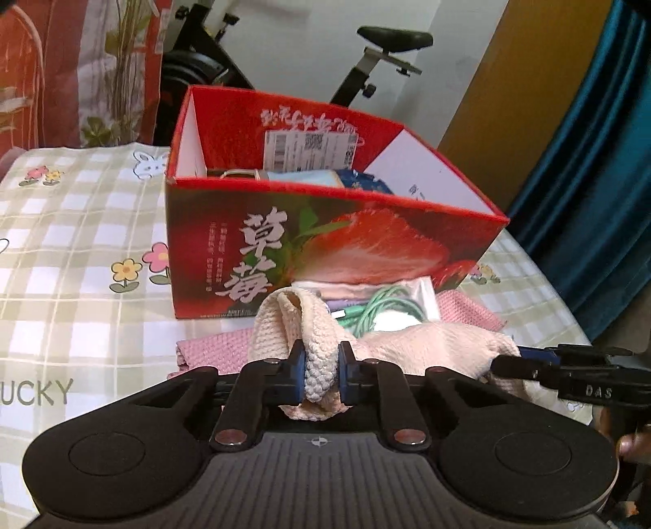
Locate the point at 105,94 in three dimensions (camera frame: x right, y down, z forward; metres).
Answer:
(-0.508, -0.429, 0.487)

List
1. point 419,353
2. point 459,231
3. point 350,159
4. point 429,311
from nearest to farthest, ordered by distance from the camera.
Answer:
point 419,353
point 459,231
point 429,311
point 350,159

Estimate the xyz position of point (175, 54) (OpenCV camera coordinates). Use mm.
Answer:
(-480, -734, 725)

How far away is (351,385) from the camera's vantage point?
0.099 m

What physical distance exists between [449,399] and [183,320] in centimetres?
21.7

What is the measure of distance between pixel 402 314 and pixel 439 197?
0.162 metres

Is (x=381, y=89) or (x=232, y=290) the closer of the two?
(x=232, y=290)

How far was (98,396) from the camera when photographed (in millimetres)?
163

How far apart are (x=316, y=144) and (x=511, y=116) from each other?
628 millimetres

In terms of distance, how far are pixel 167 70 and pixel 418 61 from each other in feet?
3.187

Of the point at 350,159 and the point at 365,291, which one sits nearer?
the point at 365,291

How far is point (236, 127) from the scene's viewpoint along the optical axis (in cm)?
33.4

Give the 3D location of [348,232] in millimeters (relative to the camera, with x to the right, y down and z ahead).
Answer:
(20, -31, 212)

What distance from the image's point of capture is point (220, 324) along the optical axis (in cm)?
24.1

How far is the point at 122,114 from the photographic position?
59.6 centimetres

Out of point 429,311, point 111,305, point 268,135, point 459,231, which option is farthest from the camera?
point 268,135

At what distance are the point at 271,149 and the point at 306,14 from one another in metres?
1.000

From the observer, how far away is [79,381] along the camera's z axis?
0.532 ft

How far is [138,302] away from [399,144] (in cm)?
38.8

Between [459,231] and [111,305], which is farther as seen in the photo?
[459,231]

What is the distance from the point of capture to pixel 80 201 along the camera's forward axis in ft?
0.905

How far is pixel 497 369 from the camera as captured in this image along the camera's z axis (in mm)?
203

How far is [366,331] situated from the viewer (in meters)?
0.241
